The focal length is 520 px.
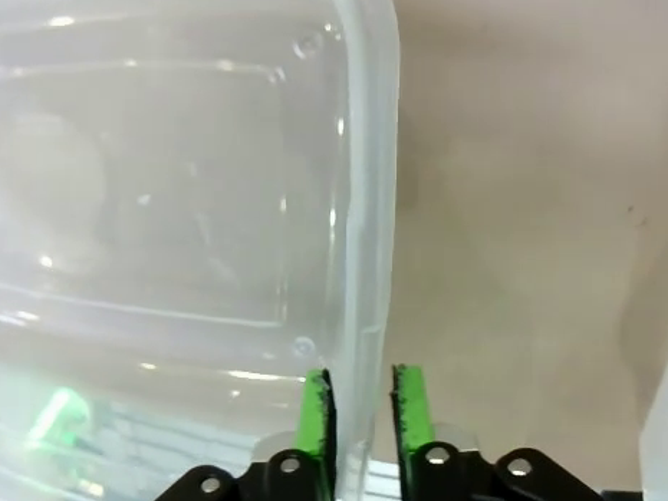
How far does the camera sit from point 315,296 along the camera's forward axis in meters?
0.22

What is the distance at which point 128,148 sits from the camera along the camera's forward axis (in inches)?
8.04

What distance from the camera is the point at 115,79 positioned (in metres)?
0.19

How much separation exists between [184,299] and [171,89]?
9.4cm

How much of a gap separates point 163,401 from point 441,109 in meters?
0.20

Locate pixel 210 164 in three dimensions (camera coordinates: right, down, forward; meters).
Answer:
(-0.049, -0.034, 0.201)

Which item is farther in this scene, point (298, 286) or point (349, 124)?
point (298, 286)

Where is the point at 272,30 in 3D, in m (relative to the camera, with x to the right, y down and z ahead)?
(-0.022, -0.079, 0.175)

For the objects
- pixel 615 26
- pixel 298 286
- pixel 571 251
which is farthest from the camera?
pixel 298 286

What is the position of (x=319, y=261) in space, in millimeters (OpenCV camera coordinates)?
(-6, 5, 211)

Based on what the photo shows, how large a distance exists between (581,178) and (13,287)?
0.926 feet

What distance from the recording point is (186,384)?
245 mm

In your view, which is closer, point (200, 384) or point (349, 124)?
point (349, 124)

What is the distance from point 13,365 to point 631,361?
0.33 m

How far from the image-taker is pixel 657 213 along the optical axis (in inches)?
6.87

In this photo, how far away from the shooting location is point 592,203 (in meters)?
0.18

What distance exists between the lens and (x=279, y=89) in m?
0.18

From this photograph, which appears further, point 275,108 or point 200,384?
point 200,384

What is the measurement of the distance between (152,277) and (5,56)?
0.13 m

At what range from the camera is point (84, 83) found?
7.69 inches

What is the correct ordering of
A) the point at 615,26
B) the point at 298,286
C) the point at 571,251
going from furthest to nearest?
the point at 298,286
the point at 571,251
the point at 615,26

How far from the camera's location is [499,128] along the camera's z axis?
6.90 inches

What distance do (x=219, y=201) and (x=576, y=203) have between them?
13.9 centimetres
